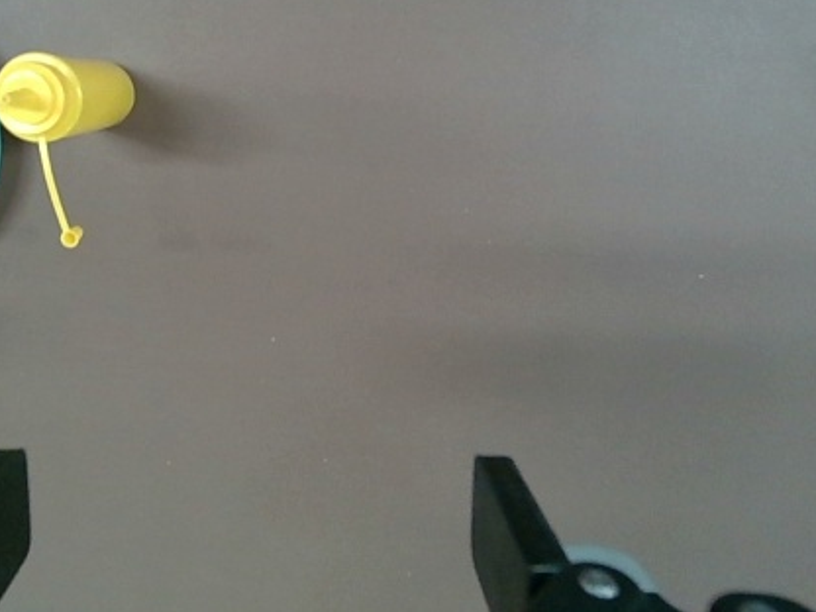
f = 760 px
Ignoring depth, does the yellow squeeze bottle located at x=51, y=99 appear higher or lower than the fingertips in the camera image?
In the camera image, the yellow squeeze bottle located at x=51, y=99 appears higher than the fingertips.
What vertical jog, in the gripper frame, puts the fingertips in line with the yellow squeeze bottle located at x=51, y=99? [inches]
The gripper should go 3.3 in up.
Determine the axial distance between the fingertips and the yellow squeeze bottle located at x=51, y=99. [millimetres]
Around 239 mm forward.
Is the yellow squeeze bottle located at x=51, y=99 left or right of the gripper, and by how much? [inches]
Looks like 4.7 in left.
